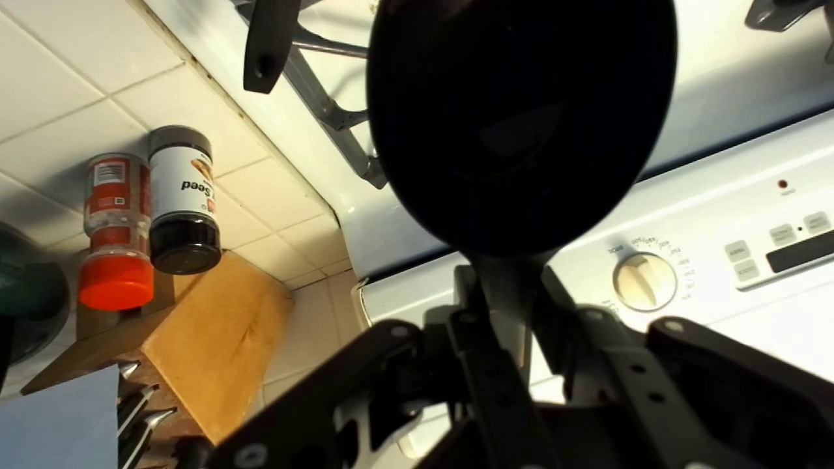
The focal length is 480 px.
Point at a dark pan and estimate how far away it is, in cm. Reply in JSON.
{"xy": [521, 221], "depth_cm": 16.0}
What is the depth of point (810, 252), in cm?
39.6
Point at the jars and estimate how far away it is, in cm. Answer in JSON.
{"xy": [185, 182], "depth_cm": 34.2}
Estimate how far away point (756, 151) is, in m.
0.410
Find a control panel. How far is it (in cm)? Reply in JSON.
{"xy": [710, 281], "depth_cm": 40.3}
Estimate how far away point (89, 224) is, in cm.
34.7
